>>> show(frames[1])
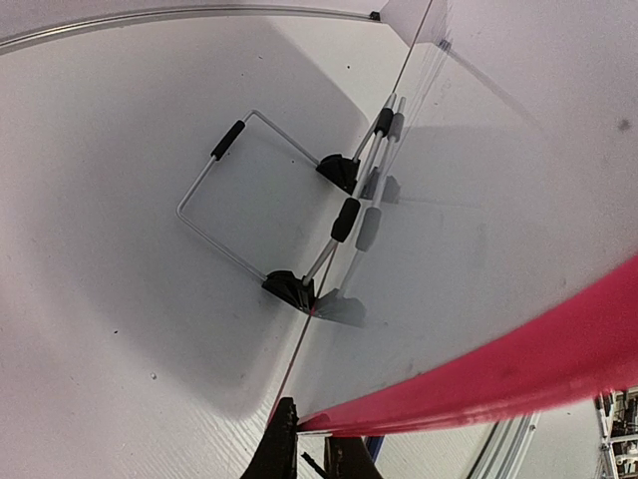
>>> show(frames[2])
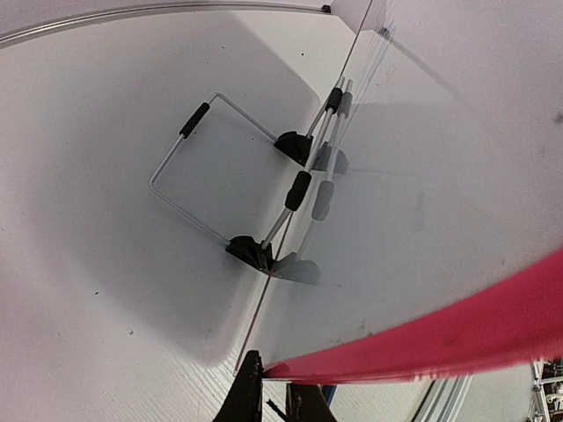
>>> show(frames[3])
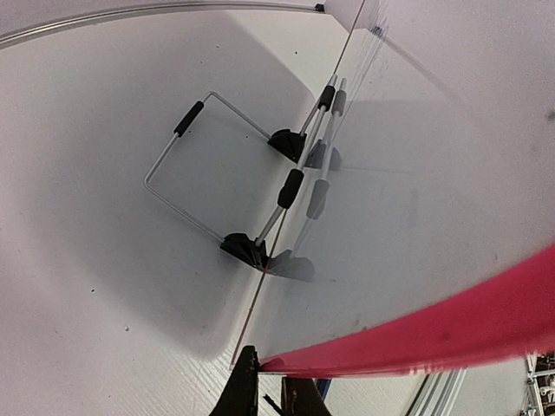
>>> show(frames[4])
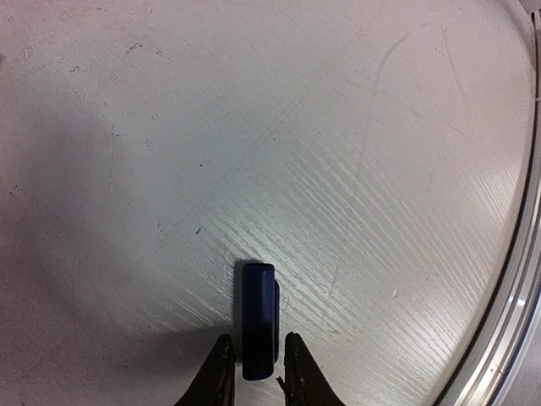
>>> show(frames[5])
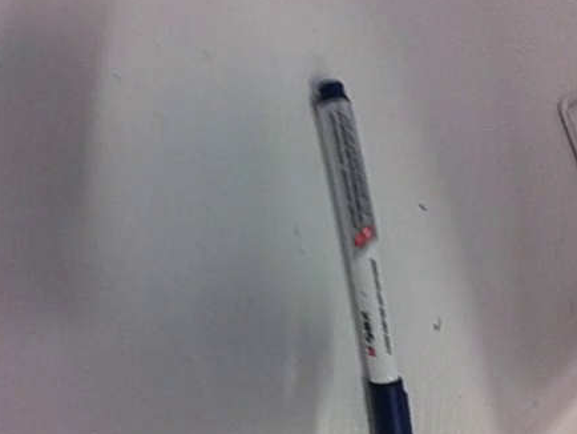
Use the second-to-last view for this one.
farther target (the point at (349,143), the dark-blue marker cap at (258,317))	point at (349,143)
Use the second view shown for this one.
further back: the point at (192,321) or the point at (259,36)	point at (259,36)
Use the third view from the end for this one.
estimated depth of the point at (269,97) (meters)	0.413
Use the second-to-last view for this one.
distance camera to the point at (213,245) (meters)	0.098
